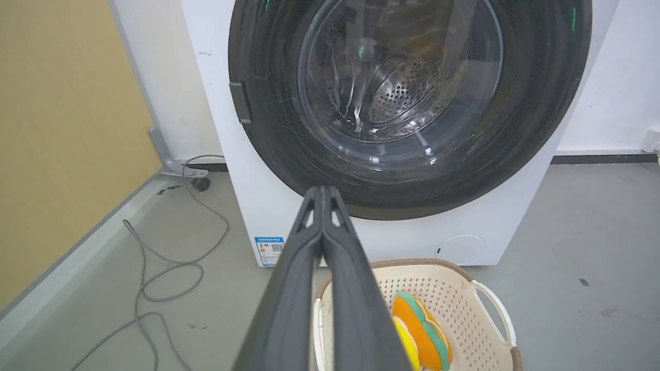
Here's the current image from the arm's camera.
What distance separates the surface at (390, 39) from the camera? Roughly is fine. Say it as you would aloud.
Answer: Forty centimetres.
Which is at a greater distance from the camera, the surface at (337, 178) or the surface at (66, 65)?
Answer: The surface at (66, 65).
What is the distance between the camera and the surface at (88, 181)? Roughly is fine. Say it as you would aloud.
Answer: Seventy-five centimetres.
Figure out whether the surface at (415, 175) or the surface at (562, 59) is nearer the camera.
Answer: The surface at (562, 59).
